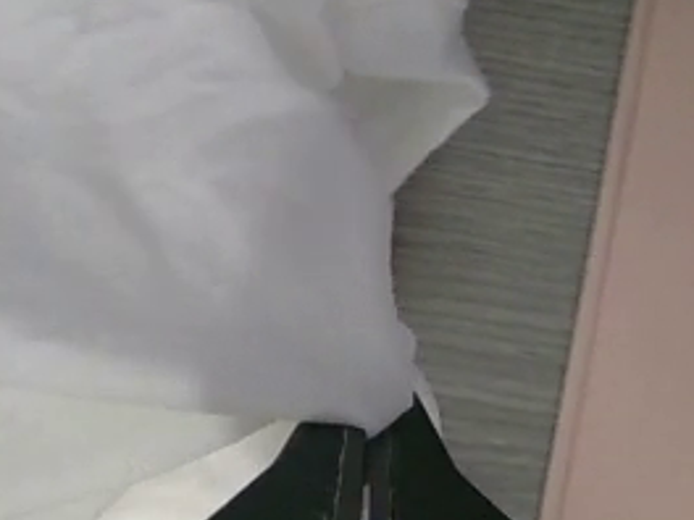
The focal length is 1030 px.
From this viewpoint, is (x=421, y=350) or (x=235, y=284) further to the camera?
(x=421, y=350)

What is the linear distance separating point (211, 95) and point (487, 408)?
3.82 inches

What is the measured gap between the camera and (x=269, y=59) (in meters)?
0.165

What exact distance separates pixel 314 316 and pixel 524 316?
79 millimetres

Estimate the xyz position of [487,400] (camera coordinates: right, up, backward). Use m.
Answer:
(0.031, -0.030, -0.221)

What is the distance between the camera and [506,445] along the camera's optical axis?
0.224 meters

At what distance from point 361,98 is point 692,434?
10.5cm

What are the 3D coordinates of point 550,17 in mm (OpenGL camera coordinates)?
(40, 47, -199)

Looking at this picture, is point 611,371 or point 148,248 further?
point 611,371

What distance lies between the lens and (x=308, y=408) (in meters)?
0.141

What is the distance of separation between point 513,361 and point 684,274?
0.131 feet

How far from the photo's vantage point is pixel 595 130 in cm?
20.5

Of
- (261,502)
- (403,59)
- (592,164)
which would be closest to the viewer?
(261,502)

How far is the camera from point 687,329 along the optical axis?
0.213m

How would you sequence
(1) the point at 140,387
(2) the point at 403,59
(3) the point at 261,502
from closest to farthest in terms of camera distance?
(3) the point at 261,502
(1) the point at 140,387
(2) the point at 403,59

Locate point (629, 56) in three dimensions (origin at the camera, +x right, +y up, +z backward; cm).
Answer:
(5.5, 4.0, -20.0)

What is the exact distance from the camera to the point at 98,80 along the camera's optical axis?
16.7 cm

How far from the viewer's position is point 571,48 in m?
0.201

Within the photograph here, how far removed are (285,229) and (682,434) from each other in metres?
0.112

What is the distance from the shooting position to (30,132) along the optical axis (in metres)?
0.167

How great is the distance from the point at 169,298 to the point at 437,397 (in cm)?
8.4

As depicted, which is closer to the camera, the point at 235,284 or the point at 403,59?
the point at 235,284

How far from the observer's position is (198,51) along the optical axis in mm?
166
